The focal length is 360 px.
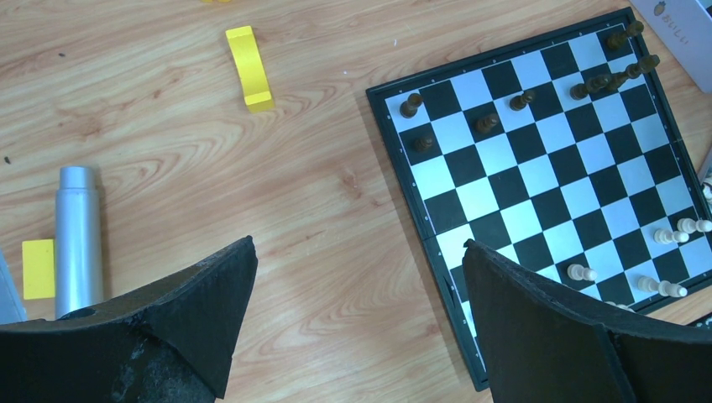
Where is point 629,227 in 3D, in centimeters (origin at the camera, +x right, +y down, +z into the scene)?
(28.3, 2.5, 38.1)

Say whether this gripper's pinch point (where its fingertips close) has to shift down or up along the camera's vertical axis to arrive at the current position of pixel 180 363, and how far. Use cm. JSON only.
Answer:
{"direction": "down", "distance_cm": 2.1}

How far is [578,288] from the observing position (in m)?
0.369

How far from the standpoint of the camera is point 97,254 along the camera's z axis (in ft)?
1.049

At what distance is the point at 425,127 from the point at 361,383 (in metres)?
0.263

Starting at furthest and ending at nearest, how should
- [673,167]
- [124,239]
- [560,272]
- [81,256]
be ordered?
[673,167] > [560,272] > [124,239] > [81,256]

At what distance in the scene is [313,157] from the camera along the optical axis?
1.208 ft

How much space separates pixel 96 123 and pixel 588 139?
0.498 metres

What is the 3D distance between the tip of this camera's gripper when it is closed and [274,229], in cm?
22.7

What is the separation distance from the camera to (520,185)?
14.54 inches

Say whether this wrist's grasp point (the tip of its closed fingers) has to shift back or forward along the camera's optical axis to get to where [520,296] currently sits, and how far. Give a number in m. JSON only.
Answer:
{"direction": "back", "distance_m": 0.052}

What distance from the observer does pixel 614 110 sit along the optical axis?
388 millimetres

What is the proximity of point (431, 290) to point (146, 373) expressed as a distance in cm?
32.7

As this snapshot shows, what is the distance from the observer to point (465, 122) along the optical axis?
0.367 meters

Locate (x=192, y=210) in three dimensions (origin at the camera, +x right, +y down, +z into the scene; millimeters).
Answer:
(-165, 5, 351)

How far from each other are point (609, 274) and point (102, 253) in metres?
0.498

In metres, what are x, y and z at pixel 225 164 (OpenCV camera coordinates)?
(-0.135, -0.040, 0.358)

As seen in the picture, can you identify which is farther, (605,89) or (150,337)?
(605,89)

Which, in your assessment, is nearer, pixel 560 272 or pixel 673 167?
pixel 560 272

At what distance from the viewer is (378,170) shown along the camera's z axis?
0.375m

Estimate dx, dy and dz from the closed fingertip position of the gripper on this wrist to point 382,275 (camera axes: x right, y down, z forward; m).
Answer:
(0.022, 0.054, 0.219)

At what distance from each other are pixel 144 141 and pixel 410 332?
323 mm

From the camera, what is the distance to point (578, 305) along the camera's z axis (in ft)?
0.275

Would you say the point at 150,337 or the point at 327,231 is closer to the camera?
the point at 150,337

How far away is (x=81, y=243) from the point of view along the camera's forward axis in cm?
31.0

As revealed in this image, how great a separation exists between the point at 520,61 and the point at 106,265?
459 millimetres

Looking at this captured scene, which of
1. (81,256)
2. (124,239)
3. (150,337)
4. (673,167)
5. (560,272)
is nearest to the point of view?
(150,337)
